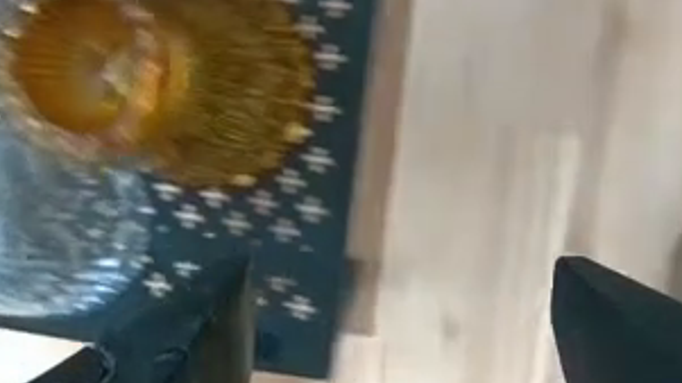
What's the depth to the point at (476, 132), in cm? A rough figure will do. Roughly 36 centimetres
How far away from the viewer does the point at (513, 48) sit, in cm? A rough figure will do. Roughly 36 centimetres
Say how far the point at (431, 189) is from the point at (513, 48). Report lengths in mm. Roughly 80 millimetres
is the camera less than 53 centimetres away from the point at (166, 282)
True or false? True
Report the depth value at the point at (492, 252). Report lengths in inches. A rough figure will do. Roughly 14 inches
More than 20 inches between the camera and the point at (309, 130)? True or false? False
